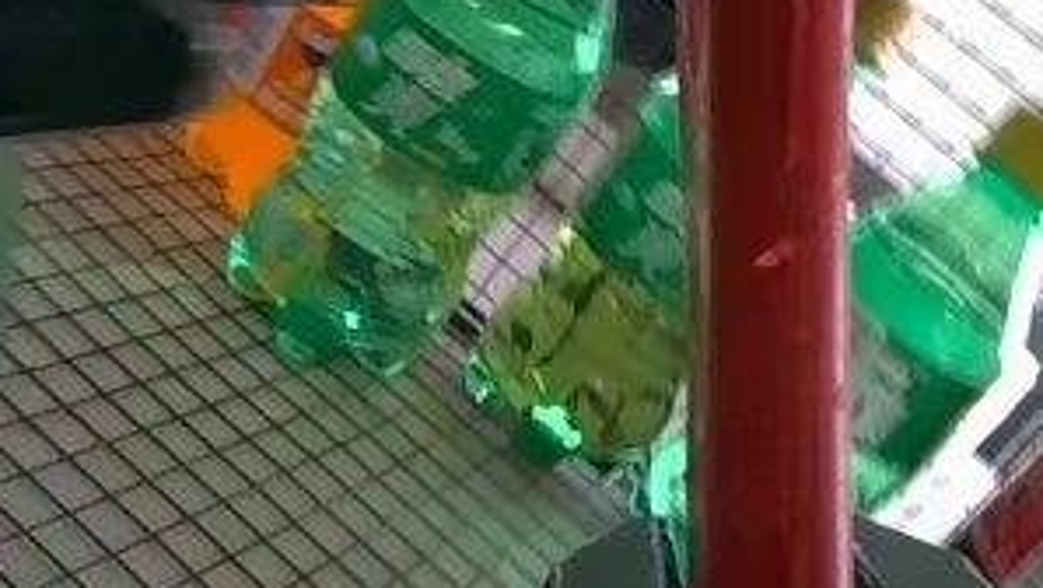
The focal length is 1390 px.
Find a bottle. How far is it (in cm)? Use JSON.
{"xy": [456, 82], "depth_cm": 33.2}
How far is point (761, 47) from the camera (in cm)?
6.3
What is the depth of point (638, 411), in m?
0.387
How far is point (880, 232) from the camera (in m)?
0.352
